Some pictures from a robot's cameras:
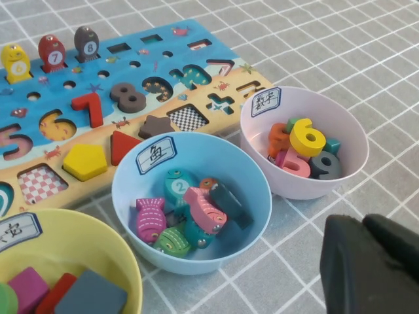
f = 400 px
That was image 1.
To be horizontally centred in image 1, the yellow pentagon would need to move right.
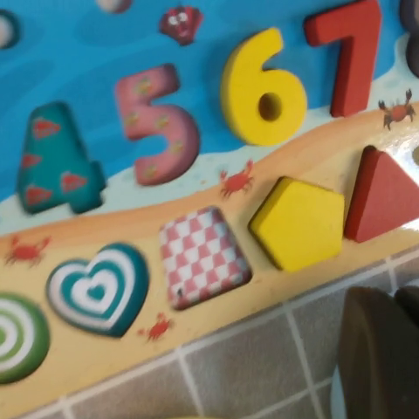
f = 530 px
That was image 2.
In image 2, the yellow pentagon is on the right.
